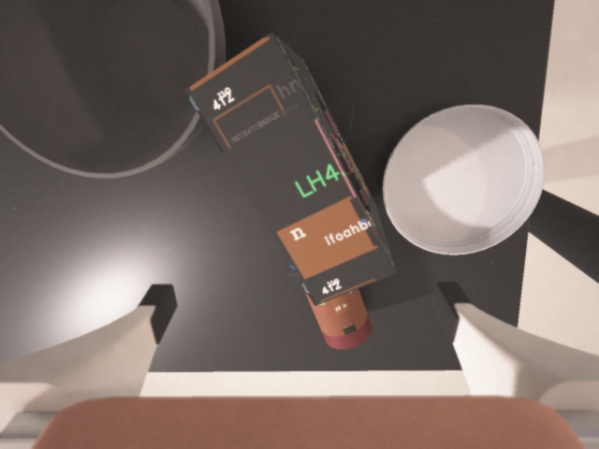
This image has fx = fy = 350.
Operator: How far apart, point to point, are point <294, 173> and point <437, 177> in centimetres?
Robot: 17 centimetres
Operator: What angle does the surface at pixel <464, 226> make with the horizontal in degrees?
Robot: 0°
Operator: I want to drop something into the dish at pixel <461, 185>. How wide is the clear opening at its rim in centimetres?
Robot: 12 centimetres
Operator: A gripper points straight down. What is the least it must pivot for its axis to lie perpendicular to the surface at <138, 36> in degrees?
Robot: 0°
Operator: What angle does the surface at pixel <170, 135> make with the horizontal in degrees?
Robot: 59°
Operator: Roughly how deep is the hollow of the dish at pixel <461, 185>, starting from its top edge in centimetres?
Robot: 2 centimetres
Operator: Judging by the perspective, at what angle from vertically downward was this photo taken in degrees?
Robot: 21°
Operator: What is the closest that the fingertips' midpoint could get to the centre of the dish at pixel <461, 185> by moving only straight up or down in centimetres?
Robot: 11 centimetres
